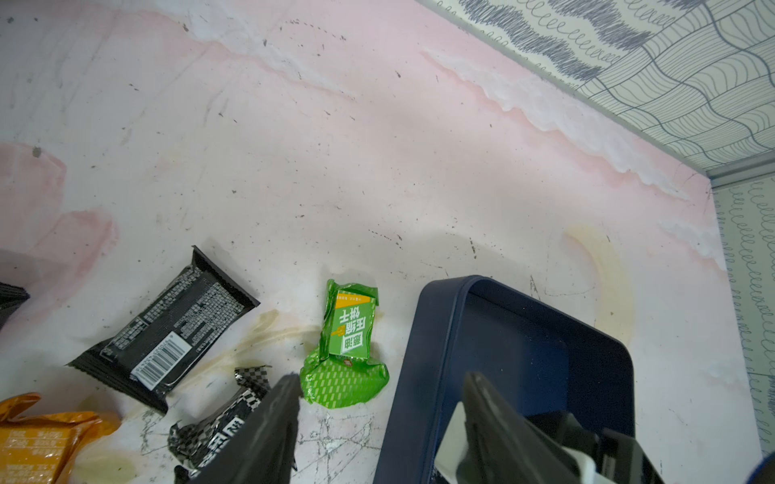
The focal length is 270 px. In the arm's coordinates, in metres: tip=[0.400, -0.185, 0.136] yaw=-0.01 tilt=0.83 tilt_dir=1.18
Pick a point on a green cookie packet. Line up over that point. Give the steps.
Green cookie packet: at (343, 377)
Where the gripper would land: (327, 356)
Offset right in the image ≈ 0.010 m
Offset up in the image ≈ -0.012 m
Image right, in the arm's axes = (cos(yaw), sin(yaw)) = (cos(-0.01), sin(-0.01)) = (1.000, -0.010)
Image up, in the arm's axes = (-sin(yaw), cos(yaw)) = (0.010, 1.000)
Move = offset right * image right + offset up * image up = 0.010 * (1.000, -0.010) + (-0.012) * (0.010, 1.000) = (0.010, -0.012) m
Target = tip + move = (0.400, -0.185) + (0.010, -0.012) = (0.410, -0.197) m
Length of the move = sqrt(0.010^2 + (-0.012)^2) = 0.016 m
Lined up to begin with (within 0.02 m)? 0.016 < 0.02, so yes
